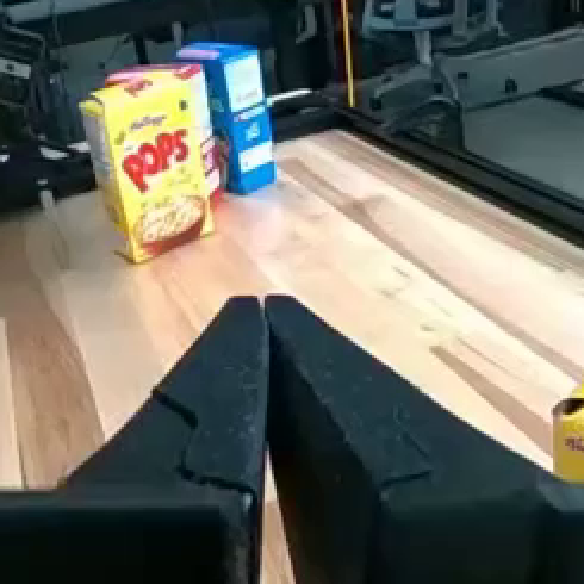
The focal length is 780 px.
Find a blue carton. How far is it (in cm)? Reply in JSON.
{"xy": [241, 129], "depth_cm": 67.3}
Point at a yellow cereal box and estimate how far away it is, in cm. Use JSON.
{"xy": [146, 156], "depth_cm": 58.2}
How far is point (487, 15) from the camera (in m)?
3.444
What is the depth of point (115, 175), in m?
0.572
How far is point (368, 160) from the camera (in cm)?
71.4
